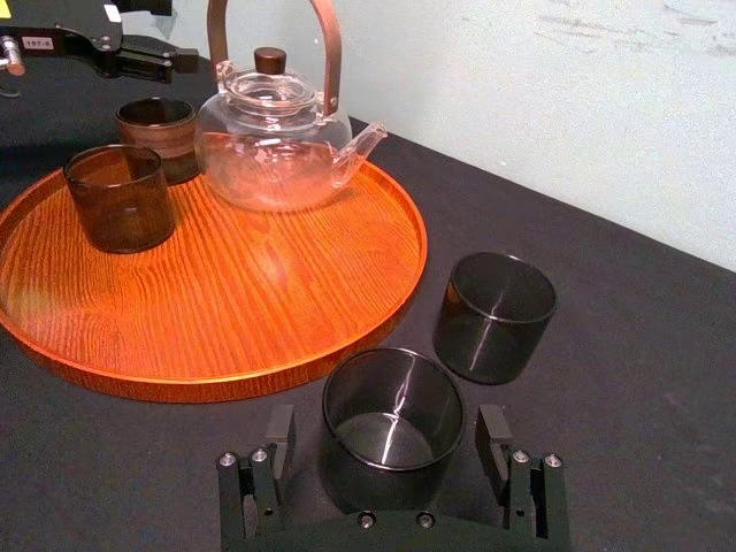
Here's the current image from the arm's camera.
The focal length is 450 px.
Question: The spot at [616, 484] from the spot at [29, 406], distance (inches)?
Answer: 12.9 in

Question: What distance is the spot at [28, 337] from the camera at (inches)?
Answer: 10.1 in

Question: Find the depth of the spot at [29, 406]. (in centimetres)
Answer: 24.7 cm

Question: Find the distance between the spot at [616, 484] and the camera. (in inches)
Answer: 9.8 in

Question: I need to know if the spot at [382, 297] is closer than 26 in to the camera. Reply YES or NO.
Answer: YES

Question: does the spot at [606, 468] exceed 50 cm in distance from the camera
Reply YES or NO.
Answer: NO

